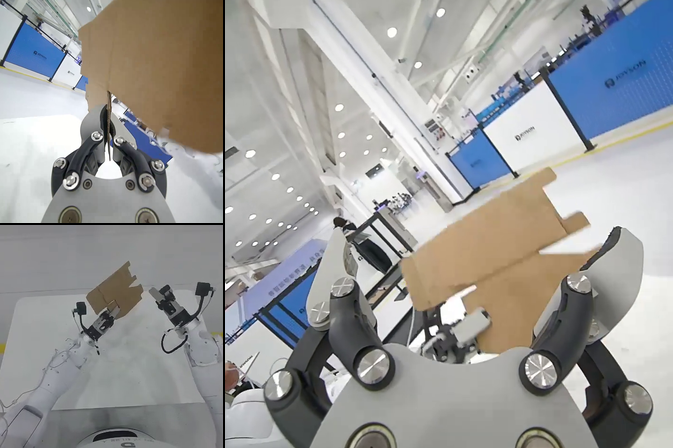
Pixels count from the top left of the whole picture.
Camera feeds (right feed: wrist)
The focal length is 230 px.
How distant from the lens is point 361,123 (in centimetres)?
542.7

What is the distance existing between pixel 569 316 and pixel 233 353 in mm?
4742

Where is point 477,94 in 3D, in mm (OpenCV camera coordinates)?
(610, -2993, 5072)

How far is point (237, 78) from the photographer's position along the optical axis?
3.148 m

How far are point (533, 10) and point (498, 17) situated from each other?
0.723m

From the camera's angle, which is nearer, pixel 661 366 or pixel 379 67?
pixel 661 366

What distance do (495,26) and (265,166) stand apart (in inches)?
221.68

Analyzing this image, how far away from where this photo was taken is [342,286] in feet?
0.298

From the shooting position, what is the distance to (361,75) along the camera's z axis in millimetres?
3482

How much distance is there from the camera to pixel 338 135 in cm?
530.8

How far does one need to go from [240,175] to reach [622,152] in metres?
6.278

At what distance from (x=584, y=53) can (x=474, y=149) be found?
227.4cm

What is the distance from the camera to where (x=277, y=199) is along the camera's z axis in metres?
5.629

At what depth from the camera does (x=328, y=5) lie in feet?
8.826

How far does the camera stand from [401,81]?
3.920 m

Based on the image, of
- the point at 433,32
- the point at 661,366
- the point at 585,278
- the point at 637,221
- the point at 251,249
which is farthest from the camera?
the point at 251,249

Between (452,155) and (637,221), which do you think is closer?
(637,221)

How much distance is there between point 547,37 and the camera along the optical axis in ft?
12.760

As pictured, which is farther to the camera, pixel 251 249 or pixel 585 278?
pixel 251 249

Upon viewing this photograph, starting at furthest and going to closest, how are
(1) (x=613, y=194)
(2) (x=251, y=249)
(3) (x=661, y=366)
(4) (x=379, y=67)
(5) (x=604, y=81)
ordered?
(2) (x=251, y=249) → (4) (x=379, y=67) → (5) (x=604, y=81) → (1) (x=613, y=194) → (3) (x=661, y=366)

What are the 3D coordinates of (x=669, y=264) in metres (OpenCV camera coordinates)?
(1.043, 0.198, 0.965)

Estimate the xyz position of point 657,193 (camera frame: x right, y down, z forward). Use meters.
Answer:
(1.364, -0.195, 1.334)

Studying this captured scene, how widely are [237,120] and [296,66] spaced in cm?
128.0
